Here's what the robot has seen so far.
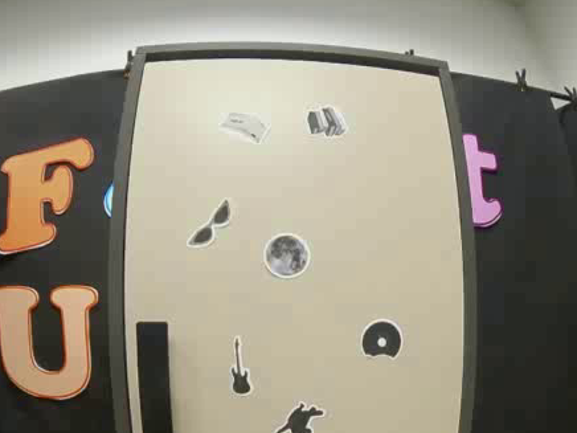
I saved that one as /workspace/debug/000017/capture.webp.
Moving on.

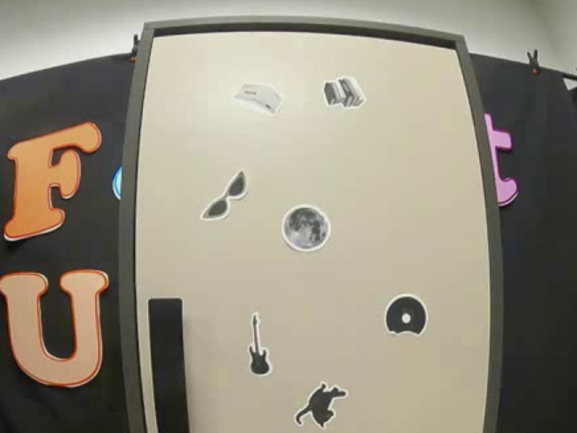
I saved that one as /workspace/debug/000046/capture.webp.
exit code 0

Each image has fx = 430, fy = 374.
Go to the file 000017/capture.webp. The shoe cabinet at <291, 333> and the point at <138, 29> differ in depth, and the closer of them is the shoe cabinet at <291, 333>.
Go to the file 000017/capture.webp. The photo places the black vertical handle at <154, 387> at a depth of 13.1 inches.
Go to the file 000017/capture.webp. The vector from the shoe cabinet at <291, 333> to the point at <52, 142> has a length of 34.9 inches.
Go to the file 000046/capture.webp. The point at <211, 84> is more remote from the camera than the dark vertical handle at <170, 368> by 2.8 inches.
